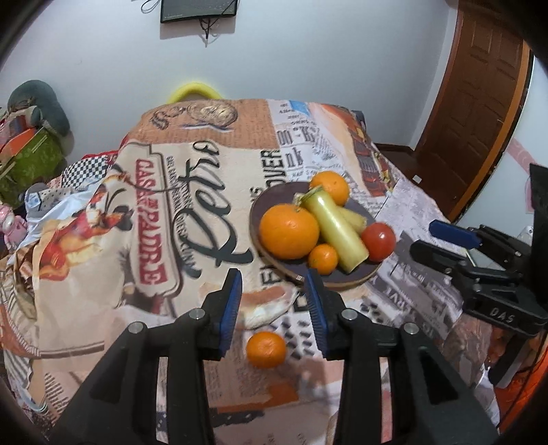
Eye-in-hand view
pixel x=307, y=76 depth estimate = 111 cm
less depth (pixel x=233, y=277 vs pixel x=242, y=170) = Pixel x=233, y=277
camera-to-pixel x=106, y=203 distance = 23 cm
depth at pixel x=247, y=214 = 30 cm
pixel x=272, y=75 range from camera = 106 cm
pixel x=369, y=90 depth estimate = 128 cm
